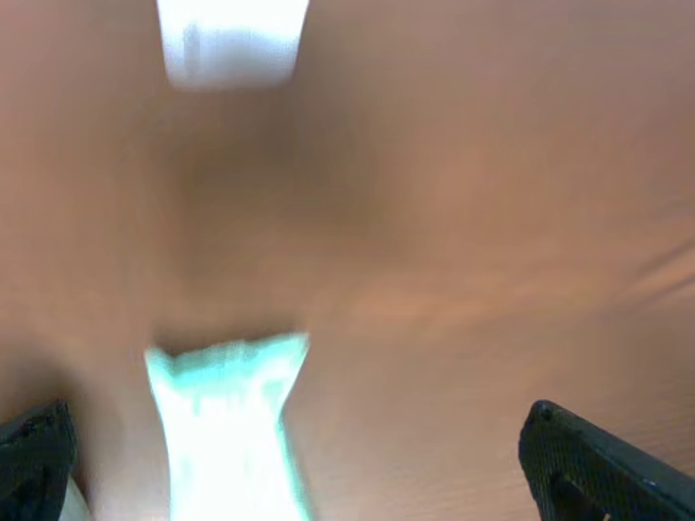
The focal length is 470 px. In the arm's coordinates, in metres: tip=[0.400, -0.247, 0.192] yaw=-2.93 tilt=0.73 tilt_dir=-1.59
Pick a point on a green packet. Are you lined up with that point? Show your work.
Green packet: at (223, 384)
Where the gripper would land if it went straight down: (221, 396)
Error right in the image ≈ 0.002 m
Error up in the image ≈ 0.008 m
Image right, in the arm's axes = (cos(yaw), sin(yaw)) = (cos(-2.93), sin(-2.93)) = (-0.978, -0.210)
Image up, in the arm's axes = (-sin(yaw), cos(yaw)) = (0.210, -0.978)
Move = error right × image right + error up × image up = 0.002 × (-0.978, -0.210) + 0.008 × (0.210, -0.978) = (0.000, -0.008) m
New position = tip + move = (0.400, -0.247) + (0.000, -0.008) = (0.400, -0.255) m
Length of the move = √(0.000² + (-0.008)²) = 0.008 m
Lined up (within 0.02 m)? 0.008 < 0.02, so yes
